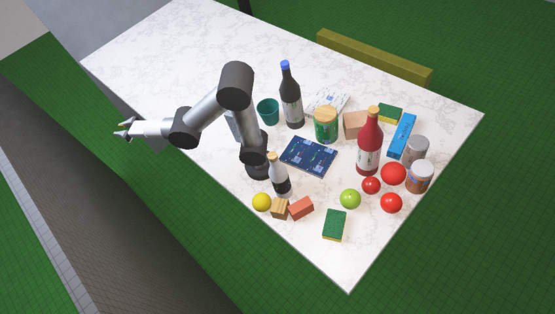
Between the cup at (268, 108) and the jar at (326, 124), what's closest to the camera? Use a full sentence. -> Between the cup at (268, 108) and the jar at (326, 124), the one that comes first in depth is the jar.
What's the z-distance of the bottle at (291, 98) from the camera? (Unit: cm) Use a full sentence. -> The distance from the camera to the bottle at (291, 98) is 111 cm.
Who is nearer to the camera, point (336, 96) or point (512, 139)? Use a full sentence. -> Checking point (336, 96) against point (512, 139), the one with less depth is point (336, 96).
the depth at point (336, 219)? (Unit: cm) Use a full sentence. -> The z-distance from the camera to point (336, 219) is 98 cm.
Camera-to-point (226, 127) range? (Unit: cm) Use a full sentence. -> The depth at point (226, 127) is 132 cm.
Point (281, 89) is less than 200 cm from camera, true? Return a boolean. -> true
